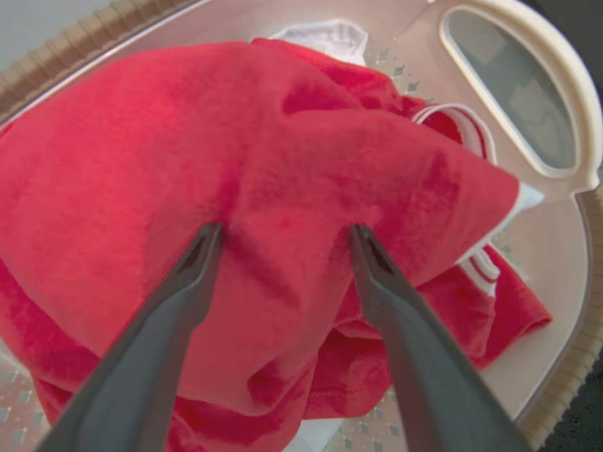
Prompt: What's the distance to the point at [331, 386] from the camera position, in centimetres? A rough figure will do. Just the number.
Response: 16

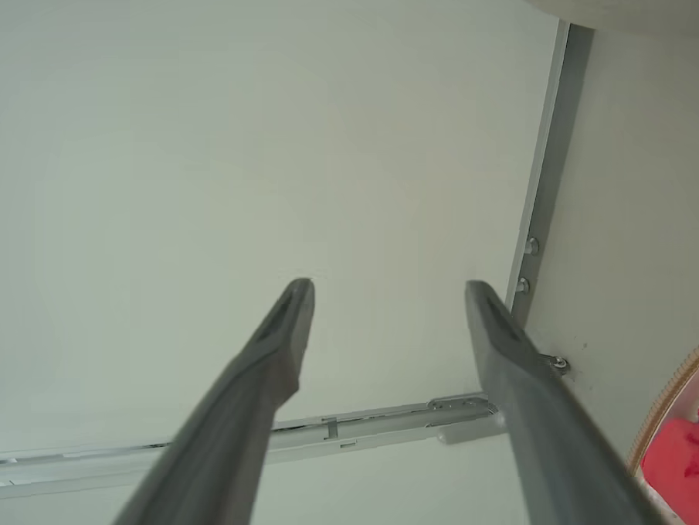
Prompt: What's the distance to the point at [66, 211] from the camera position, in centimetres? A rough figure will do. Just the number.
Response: 63

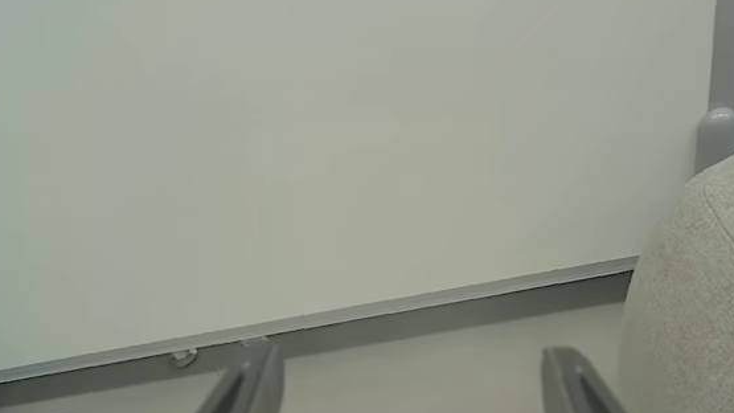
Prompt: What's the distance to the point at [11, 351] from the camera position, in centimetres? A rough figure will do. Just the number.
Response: 81

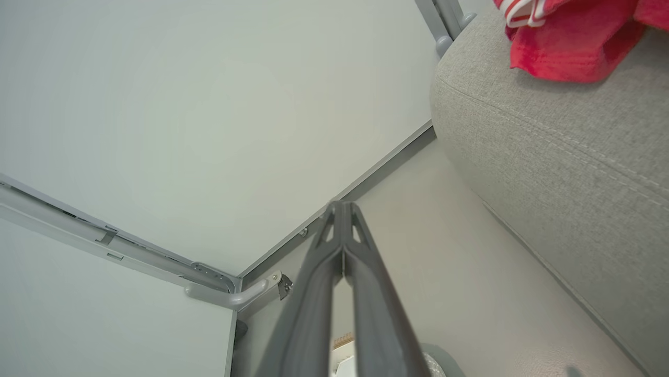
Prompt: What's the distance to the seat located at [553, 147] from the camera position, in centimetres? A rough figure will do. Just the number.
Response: 19

